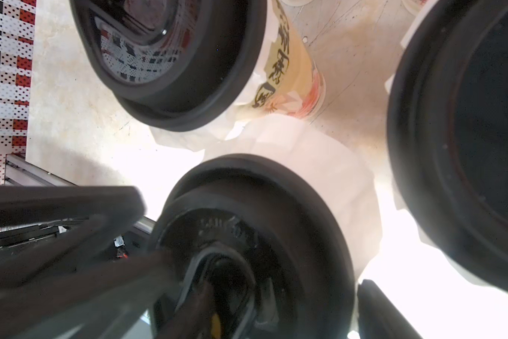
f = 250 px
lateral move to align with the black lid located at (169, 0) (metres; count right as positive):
-0.04
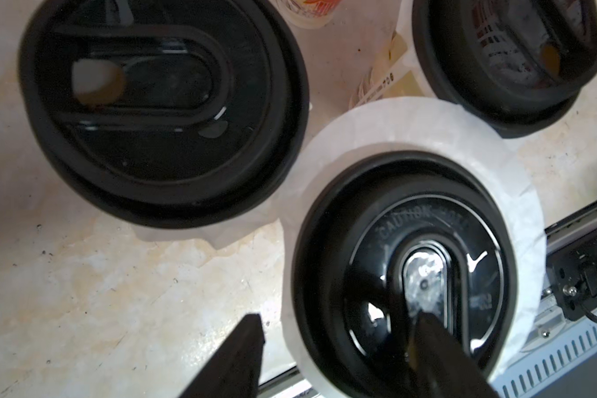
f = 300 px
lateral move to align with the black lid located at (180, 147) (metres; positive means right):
-0.05
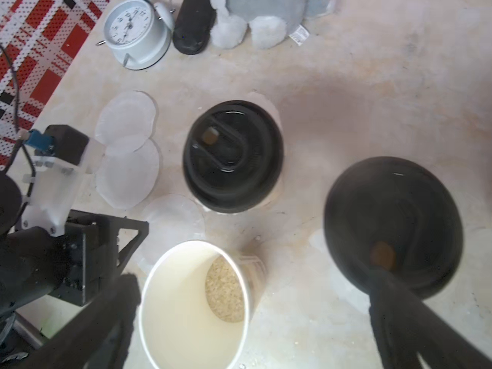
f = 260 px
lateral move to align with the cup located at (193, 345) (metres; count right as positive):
-0.05
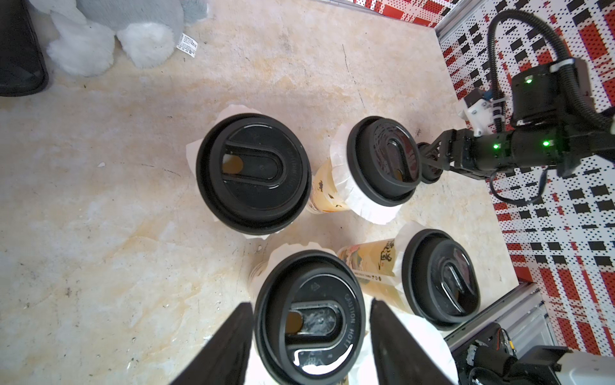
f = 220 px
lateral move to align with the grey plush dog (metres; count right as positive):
-0.21
